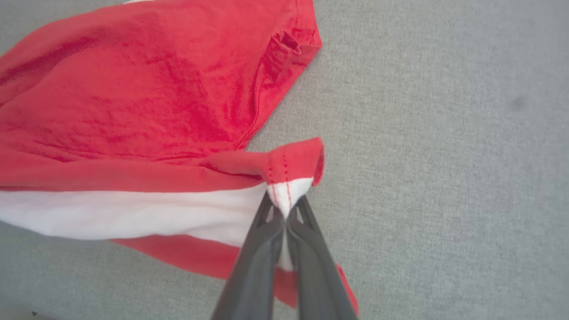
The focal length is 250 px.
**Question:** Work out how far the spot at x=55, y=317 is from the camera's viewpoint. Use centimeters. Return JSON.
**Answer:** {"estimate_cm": 18.8}

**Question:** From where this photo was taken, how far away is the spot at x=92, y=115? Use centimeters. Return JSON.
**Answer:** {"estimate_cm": 19.7}

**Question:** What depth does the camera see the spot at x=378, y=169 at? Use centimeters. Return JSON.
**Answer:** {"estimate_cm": 20.0}

